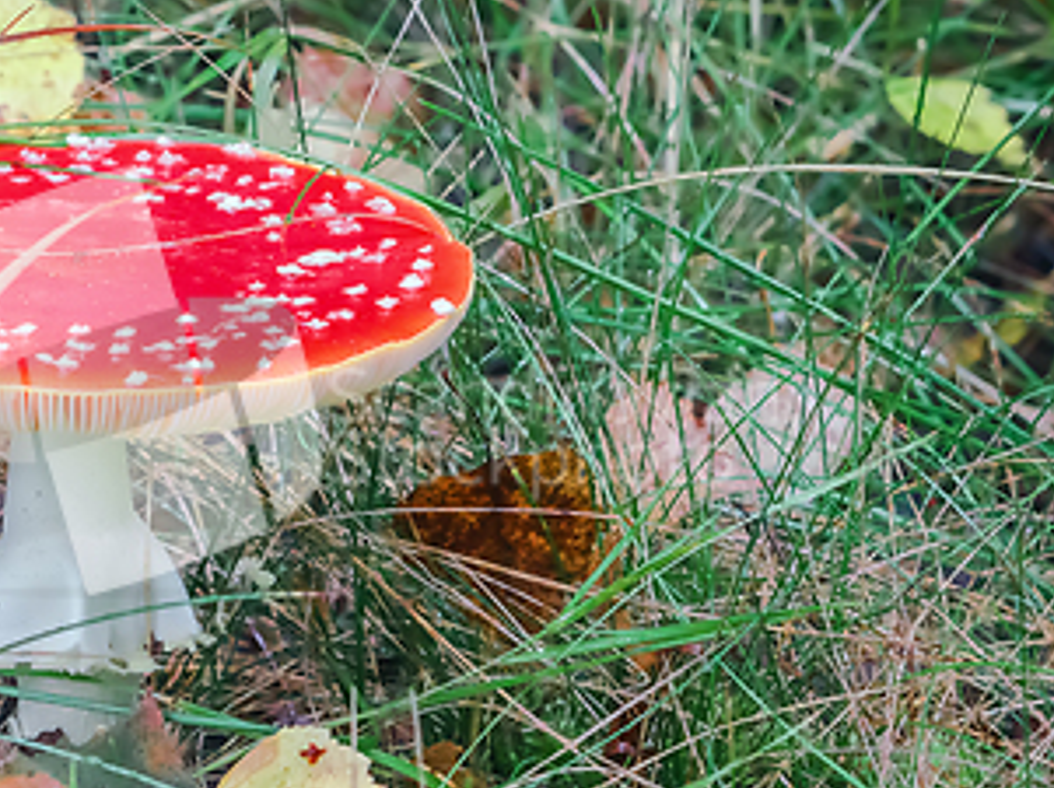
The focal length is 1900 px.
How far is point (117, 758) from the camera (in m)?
0.349
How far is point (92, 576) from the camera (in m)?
0.404
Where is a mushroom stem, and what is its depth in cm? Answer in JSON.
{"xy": [71, 579], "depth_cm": 40.6}
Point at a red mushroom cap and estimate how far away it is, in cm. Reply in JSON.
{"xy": [96, 299], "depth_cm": 34.5}
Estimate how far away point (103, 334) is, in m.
0.333
